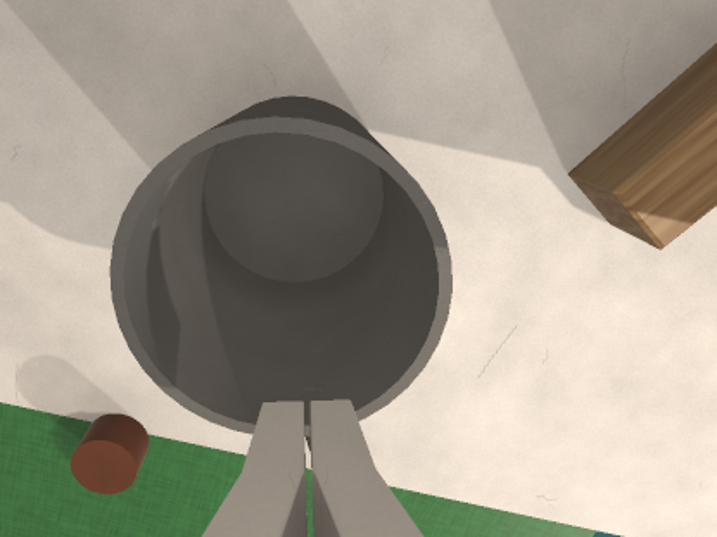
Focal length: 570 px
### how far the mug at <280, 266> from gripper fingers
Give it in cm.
13.5 centimeters

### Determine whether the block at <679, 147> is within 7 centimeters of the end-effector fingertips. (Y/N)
N

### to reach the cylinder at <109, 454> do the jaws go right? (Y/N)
N

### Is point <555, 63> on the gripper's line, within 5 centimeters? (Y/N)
N

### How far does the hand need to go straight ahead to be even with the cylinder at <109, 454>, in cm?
11.9 centimeters

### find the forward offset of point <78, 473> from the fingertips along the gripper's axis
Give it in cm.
12.0 centimeters

